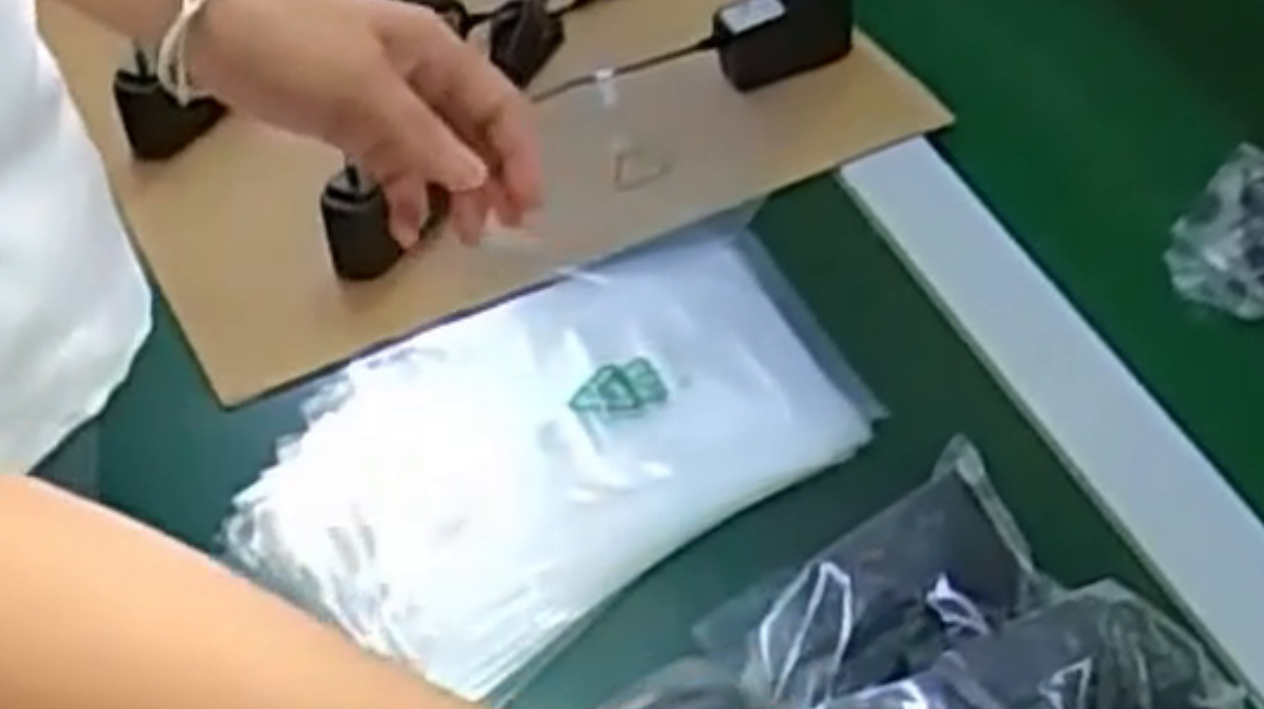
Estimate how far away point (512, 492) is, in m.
0.726
